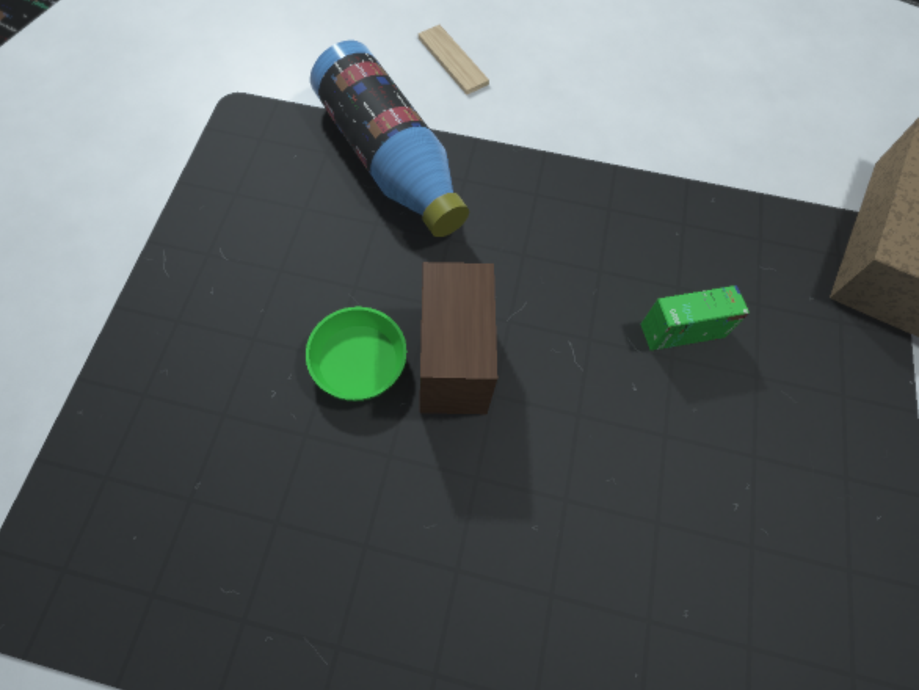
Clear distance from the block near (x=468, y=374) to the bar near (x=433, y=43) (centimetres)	20
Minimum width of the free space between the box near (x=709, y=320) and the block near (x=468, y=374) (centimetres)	11
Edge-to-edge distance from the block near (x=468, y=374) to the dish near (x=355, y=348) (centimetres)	1
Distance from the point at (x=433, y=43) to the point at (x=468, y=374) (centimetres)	33
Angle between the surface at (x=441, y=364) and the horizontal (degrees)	0
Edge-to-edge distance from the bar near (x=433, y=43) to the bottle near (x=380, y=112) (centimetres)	6
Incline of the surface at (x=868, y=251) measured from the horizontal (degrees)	90
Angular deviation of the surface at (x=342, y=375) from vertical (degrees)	90
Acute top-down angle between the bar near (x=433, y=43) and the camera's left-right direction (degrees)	57
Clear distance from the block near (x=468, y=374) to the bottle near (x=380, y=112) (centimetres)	5
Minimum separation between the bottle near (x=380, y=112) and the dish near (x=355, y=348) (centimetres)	7
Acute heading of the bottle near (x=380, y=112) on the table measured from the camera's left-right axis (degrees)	58
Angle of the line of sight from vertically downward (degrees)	24
